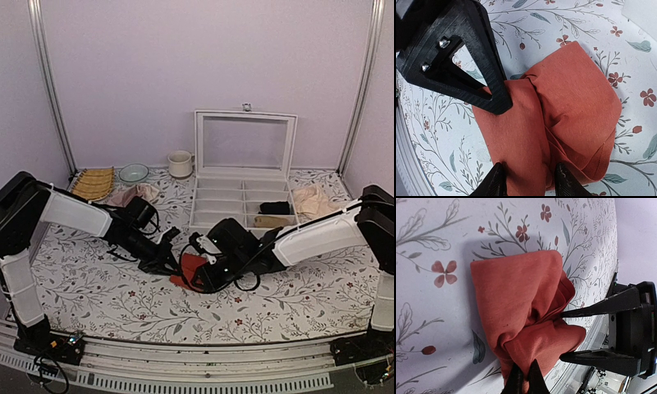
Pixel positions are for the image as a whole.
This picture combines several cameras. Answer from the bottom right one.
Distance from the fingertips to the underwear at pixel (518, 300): 50 millimetres.
